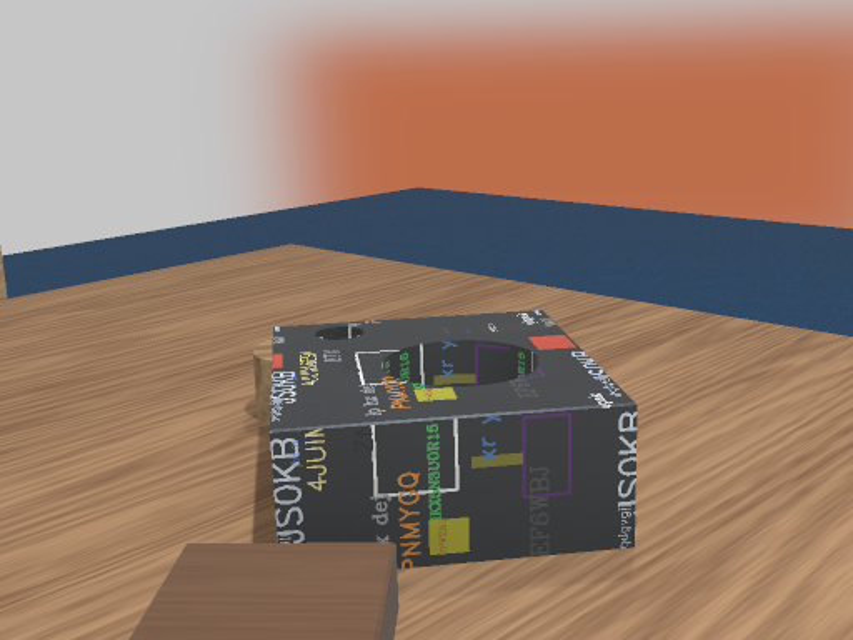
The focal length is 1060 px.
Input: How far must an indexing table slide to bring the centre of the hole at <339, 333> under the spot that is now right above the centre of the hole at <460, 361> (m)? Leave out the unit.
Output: 0.049
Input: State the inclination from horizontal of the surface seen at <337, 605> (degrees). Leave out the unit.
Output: 0
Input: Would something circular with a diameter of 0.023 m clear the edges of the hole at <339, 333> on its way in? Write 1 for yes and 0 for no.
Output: 0
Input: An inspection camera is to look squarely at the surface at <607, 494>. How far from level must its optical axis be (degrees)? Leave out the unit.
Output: 0
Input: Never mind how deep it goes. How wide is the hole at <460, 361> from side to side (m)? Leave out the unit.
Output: 0.043
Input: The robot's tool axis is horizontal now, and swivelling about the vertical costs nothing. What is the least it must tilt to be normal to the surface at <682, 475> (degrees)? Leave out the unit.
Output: 90
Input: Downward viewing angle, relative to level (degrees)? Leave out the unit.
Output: 15
